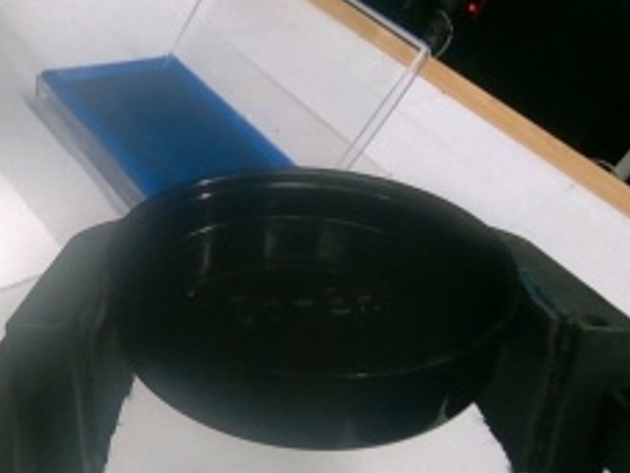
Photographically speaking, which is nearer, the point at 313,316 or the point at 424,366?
the point at 424,366

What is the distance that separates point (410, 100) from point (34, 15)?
0.267m

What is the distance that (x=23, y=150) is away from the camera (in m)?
0.273

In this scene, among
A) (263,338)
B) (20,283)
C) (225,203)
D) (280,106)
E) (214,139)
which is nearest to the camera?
(263,338)

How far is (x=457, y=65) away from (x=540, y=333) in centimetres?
207.6

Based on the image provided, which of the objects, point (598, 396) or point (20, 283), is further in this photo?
point (20, 283)

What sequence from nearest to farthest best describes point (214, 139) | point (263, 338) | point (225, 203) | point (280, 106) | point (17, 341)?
point (17, 341) → point (263, 338) → point (225, 203) → point (214, 139) → point (280, 106)

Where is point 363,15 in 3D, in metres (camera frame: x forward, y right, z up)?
(0.294, 0.022, 0.106)

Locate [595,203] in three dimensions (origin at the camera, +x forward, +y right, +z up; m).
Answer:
(0.429, 0.187, 0.022)

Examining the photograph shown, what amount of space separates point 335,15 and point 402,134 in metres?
0.124

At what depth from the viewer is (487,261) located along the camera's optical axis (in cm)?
10.2

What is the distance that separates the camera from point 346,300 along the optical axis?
11.3 centimetres

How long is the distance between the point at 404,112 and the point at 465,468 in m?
0.271

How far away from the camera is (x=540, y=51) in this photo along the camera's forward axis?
182.3 centimetres

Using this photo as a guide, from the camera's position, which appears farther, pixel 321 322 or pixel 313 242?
pixel 313 242

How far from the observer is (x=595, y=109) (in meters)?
1.735

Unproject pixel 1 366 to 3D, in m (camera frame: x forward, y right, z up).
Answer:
(0.065, -0.036, -0.015)

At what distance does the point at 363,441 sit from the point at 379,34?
0.246 metres

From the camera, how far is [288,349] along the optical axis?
3.70 inches

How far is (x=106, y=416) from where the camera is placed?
78 millimetres

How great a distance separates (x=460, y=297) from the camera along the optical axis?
10.5 centimetres

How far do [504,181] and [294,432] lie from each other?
362 millimetres

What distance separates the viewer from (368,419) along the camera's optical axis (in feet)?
0.250
